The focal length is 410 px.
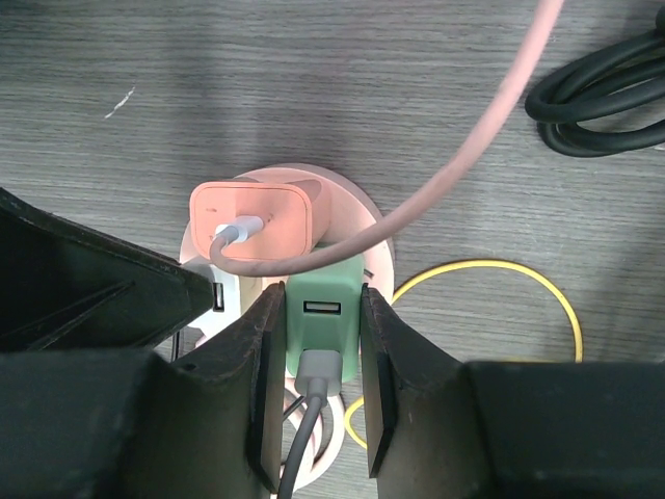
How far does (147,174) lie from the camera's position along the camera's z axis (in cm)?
21.5

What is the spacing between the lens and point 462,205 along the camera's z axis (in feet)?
0.636

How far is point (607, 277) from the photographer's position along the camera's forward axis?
192mm

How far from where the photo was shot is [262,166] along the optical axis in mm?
204

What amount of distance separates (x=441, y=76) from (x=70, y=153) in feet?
0.643

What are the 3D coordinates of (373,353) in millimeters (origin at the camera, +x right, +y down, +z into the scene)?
(9, 23, 91)

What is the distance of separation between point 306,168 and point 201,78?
7.3 cm

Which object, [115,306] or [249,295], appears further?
[249,295]

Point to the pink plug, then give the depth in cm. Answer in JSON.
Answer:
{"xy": [286, 220], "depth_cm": 13.3}

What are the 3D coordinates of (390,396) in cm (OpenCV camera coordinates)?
(0.9, 2.4, 6.5)

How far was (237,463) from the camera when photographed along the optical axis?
6.6 centimetres

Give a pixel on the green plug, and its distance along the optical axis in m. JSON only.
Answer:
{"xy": [323, 310], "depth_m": 0.136}

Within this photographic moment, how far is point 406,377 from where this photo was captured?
6.8cm

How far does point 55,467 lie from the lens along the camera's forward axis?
0.029 m

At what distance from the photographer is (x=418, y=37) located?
0.583 feet

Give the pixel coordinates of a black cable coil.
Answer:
(603,94)

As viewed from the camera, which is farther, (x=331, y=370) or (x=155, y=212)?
(x=155, y=212)

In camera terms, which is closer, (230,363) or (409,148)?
(230,363)

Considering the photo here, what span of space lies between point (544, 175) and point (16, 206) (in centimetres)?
19.5

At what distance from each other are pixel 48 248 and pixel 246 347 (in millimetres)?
63
